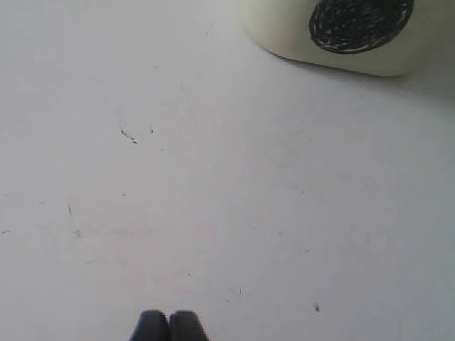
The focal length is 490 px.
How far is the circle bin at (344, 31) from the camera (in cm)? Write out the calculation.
Actual size ≈ 16.0 cm
Edge pixels: (251, 36), (441, 36)
Apparent size = 441 - 251 = 190 px
Depth = focal length × actual size / apparent size = 490 × 16.0 / 190 = 41.3 cm
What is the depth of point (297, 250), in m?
0.309
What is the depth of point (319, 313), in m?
0.282
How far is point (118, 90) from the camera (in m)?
0.375
